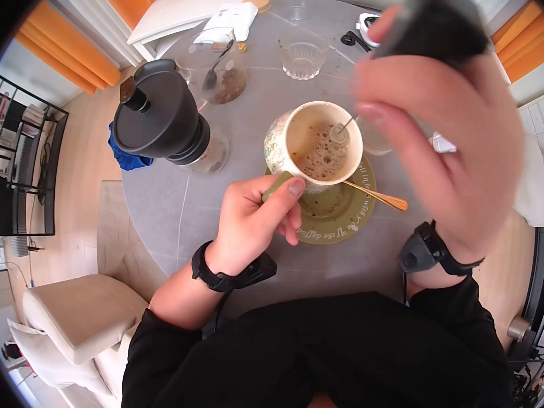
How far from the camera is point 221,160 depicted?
0.331 metres

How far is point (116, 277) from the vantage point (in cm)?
100.3

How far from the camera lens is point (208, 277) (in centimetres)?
21.4

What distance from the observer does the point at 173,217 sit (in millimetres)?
333

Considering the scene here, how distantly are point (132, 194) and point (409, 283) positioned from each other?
0.502m

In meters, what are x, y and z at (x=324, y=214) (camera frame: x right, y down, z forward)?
(0.078, 0.015, 0.304)

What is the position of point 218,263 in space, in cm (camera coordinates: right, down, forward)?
(-5.7, 6.2, 21.0)

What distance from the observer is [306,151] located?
0.231m

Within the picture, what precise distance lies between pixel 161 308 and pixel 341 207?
0.305m

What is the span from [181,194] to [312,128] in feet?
0.772

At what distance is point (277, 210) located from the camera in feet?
0.576

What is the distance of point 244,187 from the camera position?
193 millimetres

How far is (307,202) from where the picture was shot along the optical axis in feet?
1.008

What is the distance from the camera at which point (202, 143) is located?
24.4cm

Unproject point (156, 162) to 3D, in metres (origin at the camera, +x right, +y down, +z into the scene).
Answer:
(-0.214, -0.077, 0.341)
